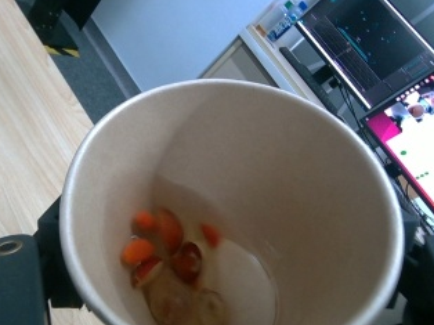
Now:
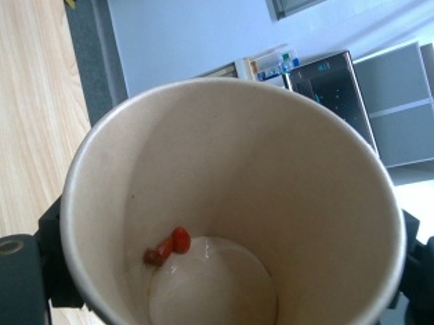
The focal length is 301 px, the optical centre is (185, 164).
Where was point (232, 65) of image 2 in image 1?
[239, 39]
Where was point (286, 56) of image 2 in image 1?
[289, 3]
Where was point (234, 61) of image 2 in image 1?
[238, 34]
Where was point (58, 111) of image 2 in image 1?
[69, 141]
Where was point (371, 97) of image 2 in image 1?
[405, 2]
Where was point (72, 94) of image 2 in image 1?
[78, 122]
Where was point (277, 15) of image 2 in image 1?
out of view
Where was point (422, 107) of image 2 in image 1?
out of view
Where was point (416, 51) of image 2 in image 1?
out of view
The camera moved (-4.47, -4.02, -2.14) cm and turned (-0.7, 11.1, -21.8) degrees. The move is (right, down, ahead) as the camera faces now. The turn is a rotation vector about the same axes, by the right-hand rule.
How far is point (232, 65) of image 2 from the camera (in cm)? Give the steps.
Same point in image 1: (239, 39)
Lens distortion: small
Corrected for the turn = (239, 39) rotated by (0.7, -11.1, 21.8) degrees = (224, 56)
Parallax in y = 56 - 65 = -9 px, too small to triangulate
Estimated depth: about 144.9 cm
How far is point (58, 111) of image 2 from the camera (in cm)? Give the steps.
Same point in image 1: (69, 141)
Lens distortion: small
Corrected for the turn = (69, 141) rotated by (0.7, -11.1, 21.8) degrees = (17, 78)
Parallax in x = 17 - 58 = -41 px
Pixels from centre = 17 - 185 = -168 px
Depth = (focal length * move right - pixels from centre * move ahead) / parallax = (301 * (-4.47) - (-168) * (-2.14)) / (-41) = (-1345.47 - 359.52) / (-41) = -1704.99 / (-41) = 41.6 cm
